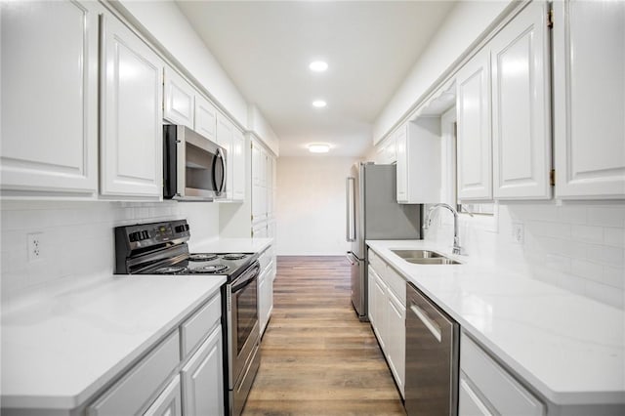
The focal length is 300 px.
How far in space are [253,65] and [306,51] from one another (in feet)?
1.80

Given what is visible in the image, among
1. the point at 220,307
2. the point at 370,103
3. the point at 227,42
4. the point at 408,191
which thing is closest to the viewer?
the point at 220,307

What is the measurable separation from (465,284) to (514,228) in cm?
54

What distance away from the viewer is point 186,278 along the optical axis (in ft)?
5.21

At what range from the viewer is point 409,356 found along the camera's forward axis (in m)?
1.70

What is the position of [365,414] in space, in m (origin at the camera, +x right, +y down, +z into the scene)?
(0.33, 1.29, 1.87)

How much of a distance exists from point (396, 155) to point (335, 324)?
1971mm

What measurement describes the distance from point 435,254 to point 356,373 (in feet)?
3.77

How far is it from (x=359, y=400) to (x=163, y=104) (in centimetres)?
224

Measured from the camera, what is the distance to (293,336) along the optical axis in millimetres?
2959

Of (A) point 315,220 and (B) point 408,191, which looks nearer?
(B) point 408,191

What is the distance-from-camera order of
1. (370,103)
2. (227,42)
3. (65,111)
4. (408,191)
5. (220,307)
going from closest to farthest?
1. (65,111)
2. (220,307)
3. (227,42)
4. (408,191)
5. (370,103)

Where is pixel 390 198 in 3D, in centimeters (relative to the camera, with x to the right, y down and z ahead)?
(86, -10, 331)

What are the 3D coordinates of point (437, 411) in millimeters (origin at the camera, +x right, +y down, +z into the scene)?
(549, 898, 1319)

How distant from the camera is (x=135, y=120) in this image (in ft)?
4.67

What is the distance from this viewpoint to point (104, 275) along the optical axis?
1.62 m

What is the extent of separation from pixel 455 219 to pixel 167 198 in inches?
81.1

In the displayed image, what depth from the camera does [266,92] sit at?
3312 mm

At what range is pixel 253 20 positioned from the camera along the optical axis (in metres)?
2.01

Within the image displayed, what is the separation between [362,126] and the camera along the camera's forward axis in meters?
4.74

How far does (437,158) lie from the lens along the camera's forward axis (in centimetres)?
290

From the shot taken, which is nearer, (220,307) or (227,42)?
(220,307)

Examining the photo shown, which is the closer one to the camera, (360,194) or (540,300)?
(540,300)
